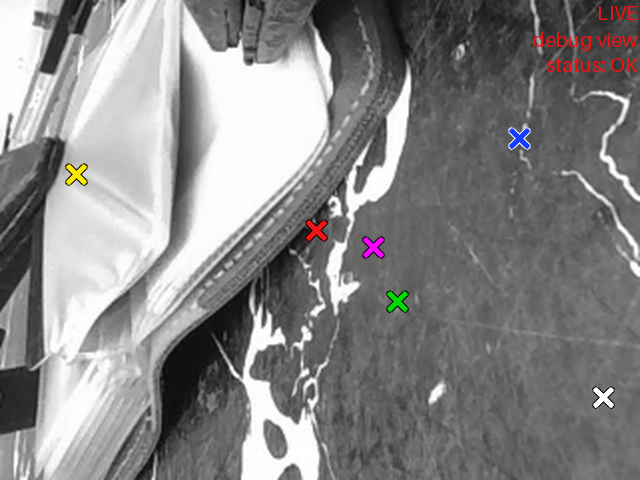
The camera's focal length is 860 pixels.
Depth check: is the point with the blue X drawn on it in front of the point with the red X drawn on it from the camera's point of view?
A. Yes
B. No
A

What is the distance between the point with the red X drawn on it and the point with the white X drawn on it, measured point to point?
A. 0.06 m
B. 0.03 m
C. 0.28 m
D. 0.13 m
A

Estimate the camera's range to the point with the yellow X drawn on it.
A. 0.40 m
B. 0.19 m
B

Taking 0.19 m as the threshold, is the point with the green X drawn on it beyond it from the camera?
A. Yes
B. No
B

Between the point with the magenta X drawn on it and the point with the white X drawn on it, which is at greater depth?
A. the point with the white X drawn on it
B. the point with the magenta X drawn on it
B

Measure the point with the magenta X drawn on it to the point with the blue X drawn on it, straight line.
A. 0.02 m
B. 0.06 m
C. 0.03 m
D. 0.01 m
C

